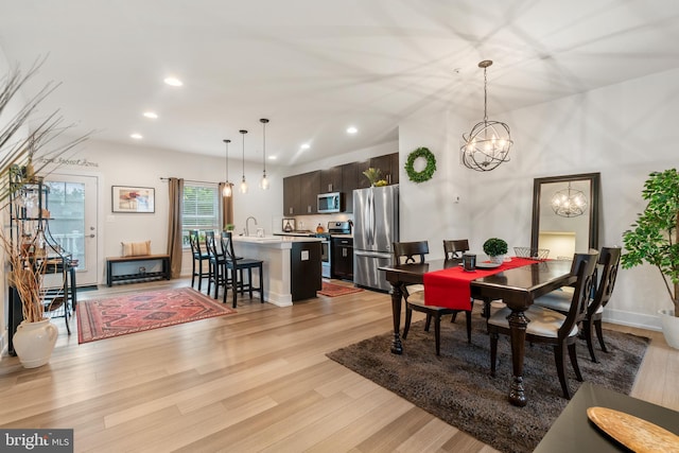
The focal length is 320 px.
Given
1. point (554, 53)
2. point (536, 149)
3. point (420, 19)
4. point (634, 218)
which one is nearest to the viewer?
point (420, 19)

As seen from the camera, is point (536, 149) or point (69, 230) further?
point (69, 230)

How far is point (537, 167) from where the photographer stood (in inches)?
167

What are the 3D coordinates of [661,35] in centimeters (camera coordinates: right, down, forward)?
(269, -160, 270)

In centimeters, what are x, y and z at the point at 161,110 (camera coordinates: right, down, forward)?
(-240, -156, 437)

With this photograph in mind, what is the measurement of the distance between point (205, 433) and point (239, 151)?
5791mm

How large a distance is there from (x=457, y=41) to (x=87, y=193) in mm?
6424

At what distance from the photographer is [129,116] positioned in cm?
457

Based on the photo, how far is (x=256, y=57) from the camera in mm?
3035

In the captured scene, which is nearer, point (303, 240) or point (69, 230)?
point (303, 240)

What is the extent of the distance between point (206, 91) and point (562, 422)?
13.6ft

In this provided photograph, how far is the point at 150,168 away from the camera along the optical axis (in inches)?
256

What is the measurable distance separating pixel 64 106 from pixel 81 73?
1.23 metres

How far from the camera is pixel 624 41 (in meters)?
2.79

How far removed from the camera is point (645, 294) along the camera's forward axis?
352 centimetres

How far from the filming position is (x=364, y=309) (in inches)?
166

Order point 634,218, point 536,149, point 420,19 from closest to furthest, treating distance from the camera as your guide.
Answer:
point 420,19 < point 634,218 < point 536,149

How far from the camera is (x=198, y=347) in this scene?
117 inches

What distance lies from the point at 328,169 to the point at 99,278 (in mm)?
4906

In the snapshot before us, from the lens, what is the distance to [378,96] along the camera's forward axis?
13.1 feet

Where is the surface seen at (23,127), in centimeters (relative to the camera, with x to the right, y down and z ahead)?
(-399, -125, 409)

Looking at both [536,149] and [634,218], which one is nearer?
[634,218]

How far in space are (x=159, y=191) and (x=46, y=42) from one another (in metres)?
4.09
